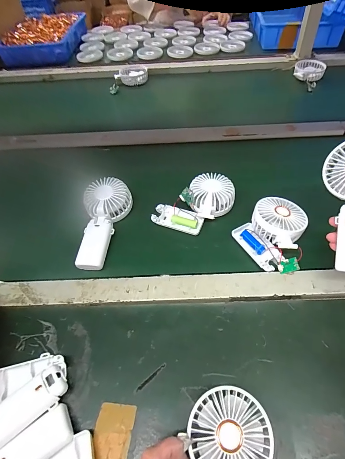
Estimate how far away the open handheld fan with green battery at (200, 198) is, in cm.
50.2
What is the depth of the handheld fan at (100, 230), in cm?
48.4
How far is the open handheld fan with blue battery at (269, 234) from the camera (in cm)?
44.9
